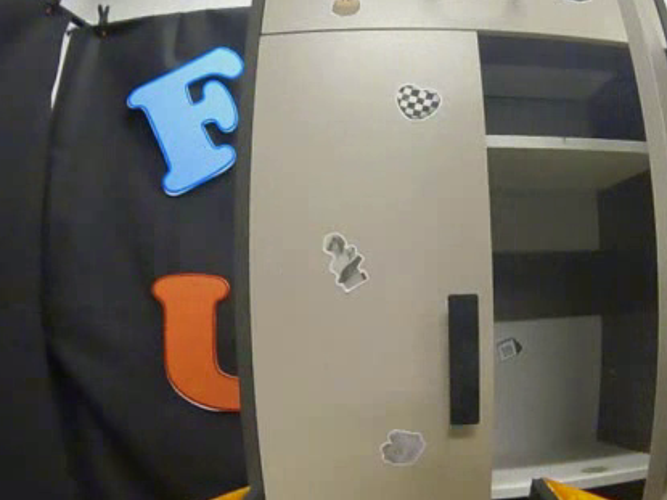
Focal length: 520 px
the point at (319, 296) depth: 50 cm
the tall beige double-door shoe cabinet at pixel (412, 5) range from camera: 53 cm
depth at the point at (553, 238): 78 cm
